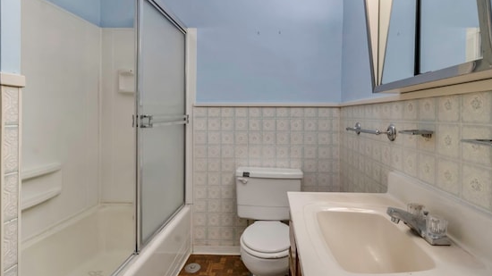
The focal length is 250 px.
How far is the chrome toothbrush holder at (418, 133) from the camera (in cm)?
86.5
